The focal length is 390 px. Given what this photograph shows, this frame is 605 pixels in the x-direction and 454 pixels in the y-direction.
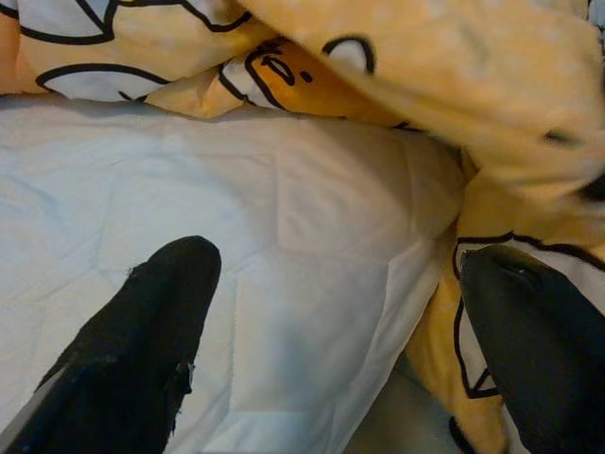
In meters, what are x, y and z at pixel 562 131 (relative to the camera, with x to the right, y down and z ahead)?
(0.104, -0.039, 0.156)

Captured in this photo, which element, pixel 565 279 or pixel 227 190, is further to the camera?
pixel 227 190

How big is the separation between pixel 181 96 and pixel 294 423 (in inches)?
10.23

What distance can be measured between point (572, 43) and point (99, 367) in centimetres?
20.7

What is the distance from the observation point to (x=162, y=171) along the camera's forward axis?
0.30 m

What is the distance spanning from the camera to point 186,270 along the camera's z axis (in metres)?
0.08

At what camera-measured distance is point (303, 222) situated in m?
0.28

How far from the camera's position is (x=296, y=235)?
27.9 cm

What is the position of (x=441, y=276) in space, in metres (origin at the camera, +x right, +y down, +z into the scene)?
(0.122, 0.044, 0.347)

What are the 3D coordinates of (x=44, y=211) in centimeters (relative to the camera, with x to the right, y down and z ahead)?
(-18.9, -1.2, 28.1)

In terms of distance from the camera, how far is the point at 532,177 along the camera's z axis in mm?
176

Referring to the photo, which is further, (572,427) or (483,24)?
(483,24)

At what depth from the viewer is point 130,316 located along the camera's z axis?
0.07 meters

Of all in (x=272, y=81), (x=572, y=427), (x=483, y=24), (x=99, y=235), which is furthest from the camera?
(x=272, y=81)

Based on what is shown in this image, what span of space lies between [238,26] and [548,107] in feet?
0.76

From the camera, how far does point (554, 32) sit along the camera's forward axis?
169mm

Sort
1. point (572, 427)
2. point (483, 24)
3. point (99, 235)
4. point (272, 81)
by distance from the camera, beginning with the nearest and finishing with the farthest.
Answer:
point (572, 427) → point (483, 24) → point (99, 235) → point (272, 81)

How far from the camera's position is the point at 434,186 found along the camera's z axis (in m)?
0.33

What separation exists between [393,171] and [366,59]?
13.9 cm

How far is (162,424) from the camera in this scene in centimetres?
7.0

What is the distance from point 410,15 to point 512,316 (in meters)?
0.16

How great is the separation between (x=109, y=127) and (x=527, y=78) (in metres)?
0.30

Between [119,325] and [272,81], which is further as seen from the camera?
[272,81]
